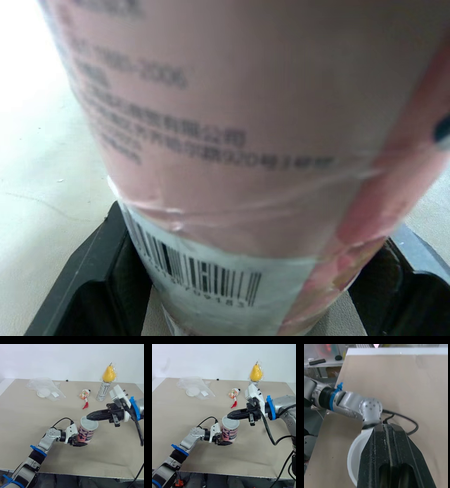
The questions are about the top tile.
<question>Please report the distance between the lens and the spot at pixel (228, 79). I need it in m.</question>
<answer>0.036 meters.</answer>
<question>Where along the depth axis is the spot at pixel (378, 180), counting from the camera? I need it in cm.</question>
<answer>4.7 centimeters.</answer>
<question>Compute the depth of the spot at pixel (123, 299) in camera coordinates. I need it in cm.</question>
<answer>6.2 centimeters.</answer>
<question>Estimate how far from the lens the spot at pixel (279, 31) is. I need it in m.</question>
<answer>0.033 meters.</answer>
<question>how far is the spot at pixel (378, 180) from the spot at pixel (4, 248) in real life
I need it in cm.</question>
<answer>11.5 centimeters.</answer>
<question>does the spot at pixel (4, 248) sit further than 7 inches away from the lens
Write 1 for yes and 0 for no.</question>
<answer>0</answer>
